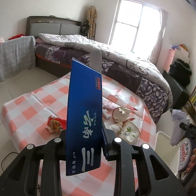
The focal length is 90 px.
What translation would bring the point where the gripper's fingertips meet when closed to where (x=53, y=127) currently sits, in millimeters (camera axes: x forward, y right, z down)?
(130, -125, 57)

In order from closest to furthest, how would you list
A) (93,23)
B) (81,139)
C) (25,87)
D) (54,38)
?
1. (81,139)
2. (25,87)
3. (54,38)
4. (93,23)

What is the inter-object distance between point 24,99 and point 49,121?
0.686 feet

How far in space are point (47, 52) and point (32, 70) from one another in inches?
15.28

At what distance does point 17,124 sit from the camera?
0.242 m

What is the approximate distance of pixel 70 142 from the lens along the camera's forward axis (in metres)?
0.066

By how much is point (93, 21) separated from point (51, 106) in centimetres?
287.3

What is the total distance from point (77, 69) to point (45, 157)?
84 millimetres

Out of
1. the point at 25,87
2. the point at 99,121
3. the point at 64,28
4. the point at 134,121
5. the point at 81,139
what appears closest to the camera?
the point at 81,139

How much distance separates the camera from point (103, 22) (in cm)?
212.4

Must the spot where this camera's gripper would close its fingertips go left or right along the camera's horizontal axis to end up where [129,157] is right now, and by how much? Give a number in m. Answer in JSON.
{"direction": "right", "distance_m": 0.040}

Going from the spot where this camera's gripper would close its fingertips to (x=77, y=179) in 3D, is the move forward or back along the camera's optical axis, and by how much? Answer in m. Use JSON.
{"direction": "forward", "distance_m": 0.051}

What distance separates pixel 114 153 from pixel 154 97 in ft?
2.192

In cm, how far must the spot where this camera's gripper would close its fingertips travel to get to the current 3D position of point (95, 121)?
4.3

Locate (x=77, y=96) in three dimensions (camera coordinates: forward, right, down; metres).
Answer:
(0.081, -0.018, -0.001)

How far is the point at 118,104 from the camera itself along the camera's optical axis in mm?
482

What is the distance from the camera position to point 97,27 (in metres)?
2.278

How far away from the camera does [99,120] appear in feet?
0.310

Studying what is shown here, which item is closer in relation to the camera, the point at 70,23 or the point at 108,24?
the point at 70,23

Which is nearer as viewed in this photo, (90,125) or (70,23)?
(90,125)

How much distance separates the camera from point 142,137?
0.346 m

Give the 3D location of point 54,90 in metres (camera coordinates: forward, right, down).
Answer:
(0.440, -0.224, -0.039)

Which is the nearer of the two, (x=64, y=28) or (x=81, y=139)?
(x=81, y=139)

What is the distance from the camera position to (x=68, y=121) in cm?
6.9

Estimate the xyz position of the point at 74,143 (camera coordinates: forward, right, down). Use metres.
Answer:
(0.067, -0.019, 0.037)

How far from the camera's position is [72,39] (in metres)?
1.425

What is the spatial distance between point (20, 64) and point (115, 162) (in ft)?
4.808
